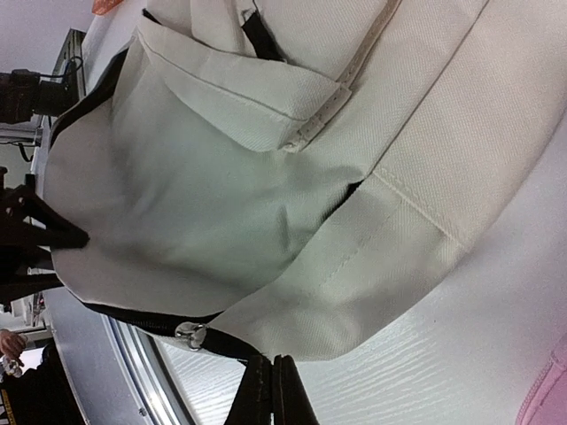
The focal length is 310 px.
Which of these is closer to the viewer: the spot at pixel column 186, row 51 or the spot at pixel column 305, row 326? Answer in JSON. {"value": "spot at pixel column 305, row 326"}
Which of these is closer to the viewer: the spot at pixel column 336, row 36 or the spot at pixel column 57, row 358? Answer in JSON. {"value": "spot at pixel column 336, row 36"}
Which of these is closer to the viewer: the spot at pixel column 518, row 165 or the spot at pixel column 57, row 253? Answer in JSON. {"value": "spot at pixel column 518, row 165"}
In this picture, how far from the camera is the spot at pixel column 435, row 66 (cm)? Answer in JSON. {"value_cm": 9.2}
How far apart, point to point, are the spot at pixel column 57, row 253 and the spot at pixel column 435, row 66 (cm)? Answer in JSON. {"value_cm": 24.1}
